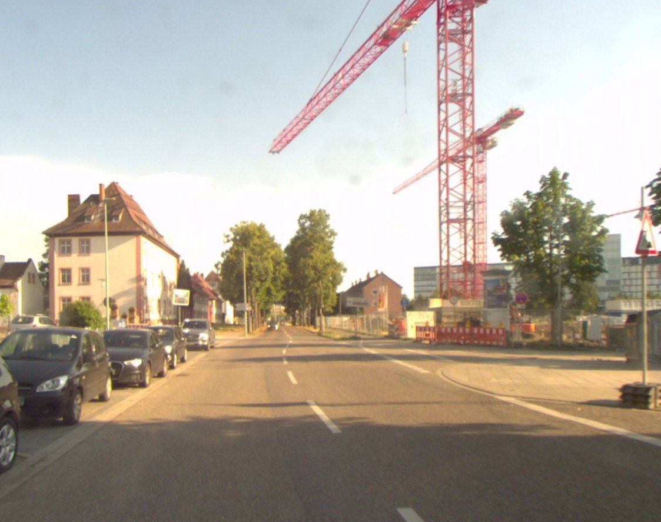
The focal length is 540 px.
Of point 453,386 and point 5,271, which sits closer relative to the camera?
point 453,386

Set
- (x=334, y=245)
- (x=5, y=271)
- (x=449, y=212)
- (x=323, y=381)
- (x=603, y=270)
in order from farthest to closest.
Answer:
(x=334, y=245) > (x=5, y=271) > (x=449, y=212) > (x=603, y=270) > (x=323, y=381)

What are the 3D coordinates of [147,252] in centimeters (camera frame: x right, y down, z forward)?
(-2193, -107, 6135)

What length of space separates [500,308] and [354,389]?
70.1ft

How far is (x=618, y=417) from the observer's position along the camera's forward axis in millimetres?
9039

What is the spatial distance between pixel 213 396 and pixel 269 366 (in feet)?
21.8

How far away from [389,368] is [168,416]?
899 cm

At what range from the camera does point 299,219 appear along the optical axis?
77103mm

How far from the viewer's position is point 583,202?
106ft

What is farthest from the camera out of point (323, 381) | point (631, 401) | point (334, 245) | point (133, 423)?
point (334, 245)

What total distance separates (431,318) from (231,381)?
22.0 metres

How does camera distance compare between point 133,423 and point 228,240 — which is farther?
point 228,240

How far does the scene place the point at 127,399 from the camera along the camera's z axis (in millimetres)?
11124

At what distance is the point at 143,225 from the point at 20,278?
52.1ft

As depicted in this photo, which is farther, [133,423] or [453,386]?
[453,386]

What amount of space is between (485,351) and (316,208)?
177ft

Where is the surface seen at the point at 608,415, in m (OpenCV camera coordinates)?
(4.35, 2.51, 9.26)

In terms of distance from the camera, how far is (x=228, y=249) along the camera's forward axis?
6091cm

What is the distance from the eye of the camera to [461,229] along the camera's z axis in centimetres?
4134

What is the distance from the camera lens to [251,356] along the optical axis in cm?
2323

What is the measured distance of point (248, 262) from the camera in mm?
58230

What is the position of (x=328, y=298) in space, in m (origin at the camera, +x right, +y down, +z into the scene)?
(-0.73, 5.25, 75.84)

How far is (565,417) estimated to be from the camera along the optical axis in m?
8.86
